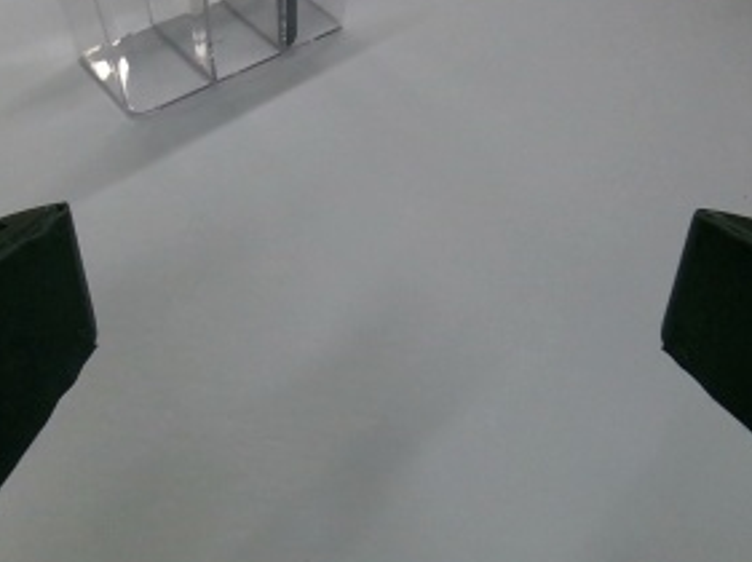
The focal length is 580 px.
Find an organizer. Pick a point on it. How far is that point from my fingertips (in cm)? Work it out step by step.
Where the fingertips would meet: pixel (371, 256), depth ≈ 10.8 cm
Organizer: pixel (177, 20), depth ≈ 24.0 cm
Forward = object depth - fingertip depth = 24.0 - 10.8 = 13.2 cm
Right of the fingertips ≈ -7.4 cm
Down from the fingertips ≈ -10.4 cm
Distance = √(forward² + right² + down²) = √(13.2² + (-7.4)² + (-10.4)²) = 18.4 cm
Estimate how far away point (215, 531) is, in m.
0.17
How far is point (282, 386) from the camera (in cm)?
19.7
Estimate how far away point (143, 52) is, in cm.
24.1
